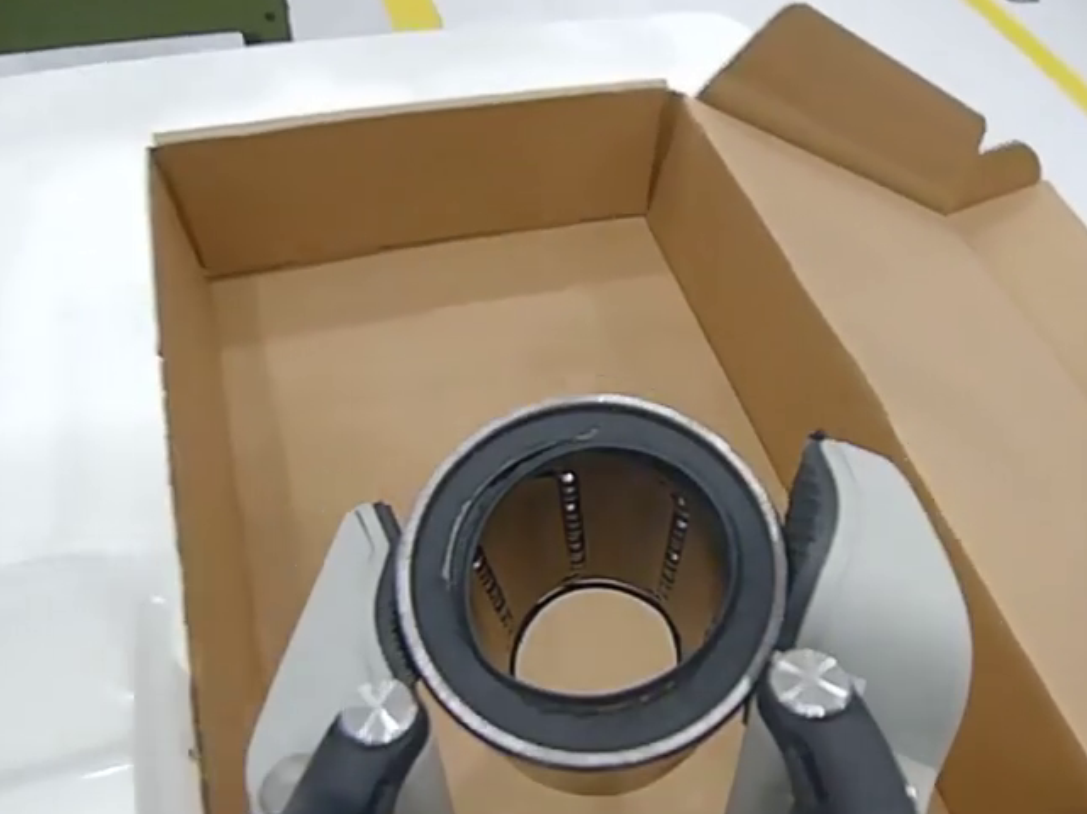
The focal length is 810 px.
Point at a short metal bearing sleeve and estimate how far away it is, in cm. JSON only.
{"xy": [601, 731], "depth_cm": 9.9}
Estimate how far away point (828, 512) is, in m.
0.107
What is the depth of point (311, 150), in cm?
31.4
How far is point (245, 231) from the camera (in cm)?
33.2
